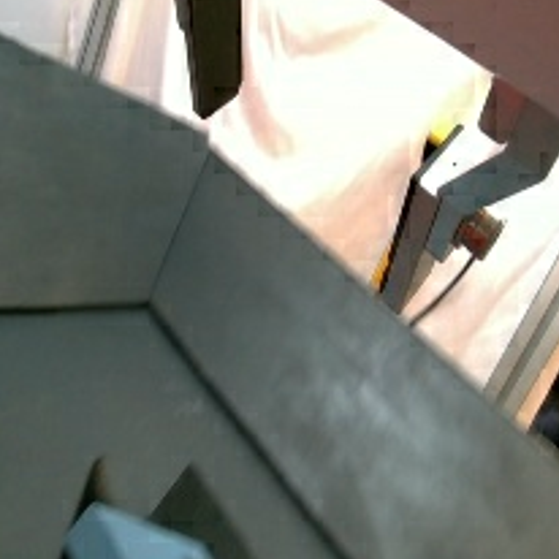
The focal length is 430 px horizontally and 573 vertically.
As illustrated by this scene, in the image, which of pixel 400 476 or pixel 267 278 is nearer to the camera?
pixel 400 476

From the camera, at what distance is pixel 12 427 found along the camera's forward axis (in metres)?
0.31

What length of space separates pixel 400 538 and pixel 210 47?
0.39 meters

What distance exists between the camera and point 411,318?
0.61 meters

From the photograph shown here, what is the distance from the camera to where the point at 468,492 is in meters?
0.42

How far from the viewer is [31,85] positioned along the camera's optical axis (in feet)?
1.40

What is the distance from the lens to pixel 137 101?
54.3 cm

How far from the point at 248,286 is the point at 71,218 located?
0.21m

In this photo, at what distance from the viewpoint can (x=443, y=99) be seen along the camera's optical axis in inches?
23.80

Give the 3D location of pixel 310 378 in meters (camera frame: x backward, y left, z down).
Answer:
(-0.479, -0.035, 0.083)

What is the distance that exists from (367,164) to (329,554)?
42.4cm

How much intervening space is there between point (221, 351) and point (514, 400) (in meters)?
0.34

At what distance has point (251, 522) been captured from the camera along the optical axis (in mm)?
379

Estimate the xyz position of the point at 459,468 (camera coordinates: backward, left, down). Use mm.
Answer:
(-432, -181, 142)

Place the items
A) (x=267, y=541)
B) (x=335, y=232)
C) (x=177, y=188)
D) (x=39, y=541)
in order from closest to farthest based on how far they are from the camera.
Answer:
1. (x=39, y=541)
2. (x=267, y=541)
3. (x=177, y=188)
4. (x=335, y=232)

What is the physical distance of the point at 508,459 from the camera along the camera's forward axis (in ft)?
1.43

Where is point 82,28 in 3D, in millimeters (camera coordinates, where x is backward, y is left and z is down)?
(-912, 435, -416)

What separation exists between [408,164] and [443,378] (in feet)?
0.84

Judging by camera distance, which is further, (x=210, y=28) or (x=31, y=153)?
(x=31, y=153)

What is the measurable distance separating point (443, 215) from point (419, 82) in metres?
0.58

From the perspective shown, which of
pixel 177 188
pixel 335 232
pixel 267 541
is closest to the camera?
pixel 267 541

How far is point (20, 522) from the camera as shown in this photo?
0.27m

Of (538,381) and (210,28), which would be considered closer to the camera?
(210,28)
